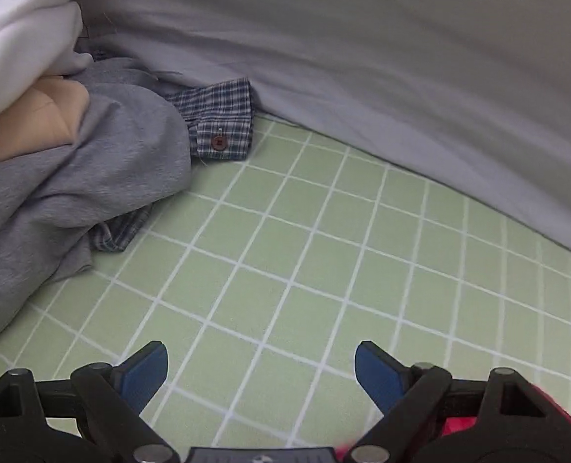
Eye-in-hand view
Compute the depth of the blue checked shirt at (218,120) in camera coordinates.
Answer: 316 mm
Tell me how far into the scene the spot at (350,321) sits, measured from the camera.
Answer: 233 mm
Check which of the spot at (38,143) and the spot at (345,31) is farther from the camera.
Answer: the spot at (345,31)
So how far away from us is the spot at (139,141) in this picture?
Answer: 254 mm
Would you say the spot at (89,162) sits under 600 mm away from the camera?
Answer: yes
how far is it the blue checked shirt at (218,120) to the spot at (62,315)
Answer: 210 mm
